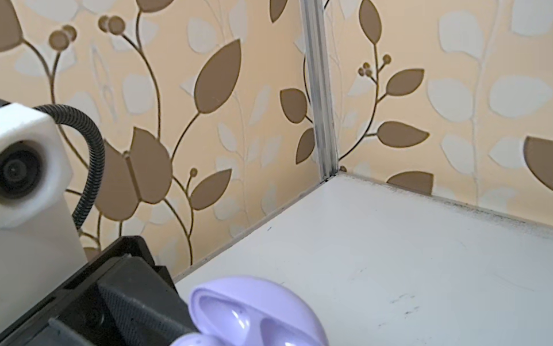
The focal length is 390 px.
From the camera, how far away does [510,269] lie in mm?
606

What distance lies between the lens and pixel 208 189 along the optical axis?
763 millimetres

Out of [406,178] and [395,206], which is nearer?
[395,206]

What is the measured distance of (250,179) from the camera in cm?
83.7

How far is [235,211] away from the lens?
0.82 meters

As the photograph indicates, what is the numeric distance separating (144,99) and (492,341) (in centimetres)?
57.4

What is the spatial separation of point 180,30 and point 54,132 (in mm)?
575

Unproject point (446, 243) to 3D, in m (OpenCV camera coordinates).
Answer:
(0.262, 0.104, 0.674)

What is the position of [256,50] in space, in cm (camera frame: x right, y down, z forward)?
(-4.6, -23.1, 77.8)

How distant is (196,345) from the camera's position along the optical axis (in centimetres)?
9.9

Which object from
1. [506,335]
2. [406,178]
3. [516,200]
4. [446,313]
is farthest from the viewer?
[406,178]

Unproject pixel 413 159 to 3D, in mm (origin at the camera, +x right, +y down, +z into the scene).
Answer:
(263, -26, 829)

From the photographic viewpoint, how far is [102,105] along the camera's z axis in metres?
0.58

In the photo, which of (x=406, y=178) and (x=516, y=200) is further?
(x=406, y=178)

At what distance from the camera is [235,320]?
0.368 feet

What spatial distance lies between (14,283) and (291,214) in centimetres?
68.3

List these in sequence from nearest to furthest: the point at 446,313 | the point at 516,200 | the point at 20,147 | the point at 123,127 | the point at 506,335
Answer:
1. the point at 20,147
2. the point at 506,335
3. the point at 446,313
4. the point at 123,127
5. the point at 516,200

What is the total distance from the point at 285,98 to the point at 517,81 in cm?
40.3

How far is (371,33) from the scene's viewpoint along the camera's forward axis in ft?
2.58

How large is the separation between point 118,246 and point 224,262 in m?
0.52

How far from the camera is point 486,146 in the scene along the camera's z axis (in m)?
0.72

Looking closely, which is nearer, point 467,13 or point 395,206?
point 467,13

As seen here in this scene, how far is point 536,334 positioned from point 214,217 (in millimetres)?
517
